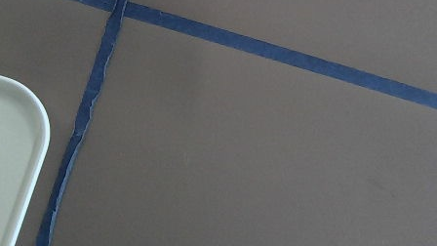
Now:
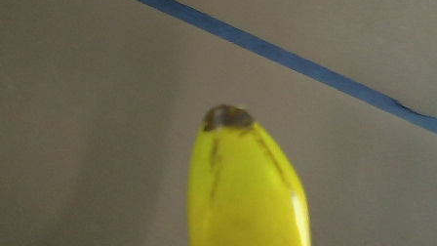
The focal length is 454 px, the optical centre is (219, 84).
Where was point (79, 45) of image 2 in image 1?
[245, 116]
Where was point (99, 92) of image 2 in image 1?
[269, 157]
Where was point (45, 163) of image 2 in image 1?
[229, 230]
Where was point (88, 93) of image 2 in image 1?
[259, 159]
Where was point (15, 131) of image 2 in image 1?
[199, 203]
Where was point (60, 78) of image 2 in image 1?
[233, 149]
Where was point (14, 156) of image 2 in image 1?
[201, 226]
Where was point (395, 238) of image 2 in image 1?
out of view
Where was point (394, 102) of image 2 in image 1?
out of view
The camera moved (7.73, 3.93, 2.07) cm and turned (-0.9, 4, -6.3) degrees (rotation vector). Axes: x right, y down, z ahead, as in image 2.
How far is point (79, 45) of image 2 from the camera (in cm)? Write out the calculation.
Match in image 1: (245, 116)
Lens distortion: small
Corrected for the turn = (245, 116) rotated by (0.9, -4, 6.3) degrees = (210, 110)
Parallax in x = 210 − 79 = 131 px
Pixels from centre = 210 − 219 = -9 px
Depth = (focal length × move right − pixels from centre × move ahead) ÷ parallax = (454 × 7.73 − (-9) × 2.07) ÷ 131 = (3509.42 − (-18.63)) ÷ 131 = 3528.05 ÷ 131 = 26.9 cm
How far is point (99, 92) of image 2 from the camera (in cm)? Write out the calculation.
Match in image 1: (269, 157)
Lens distortion: small
Corrected for the turn = (269, 157) rotated by (0.9, -4, 6.3) degrees = (229, 153)
Parallax in x = 229 − 99 = 130 px
Pixels from centre = 229 − 219 = 10 px
Depth = (focal length × move right − pixels from centre × move ahead) ÷ parallax = (454 × 7.73 − 10 × 2.07) ÷ 130 = (3509.42 − 20.7) ÷ 130 = 3488.72 ÷ 130 = 26.8 cm
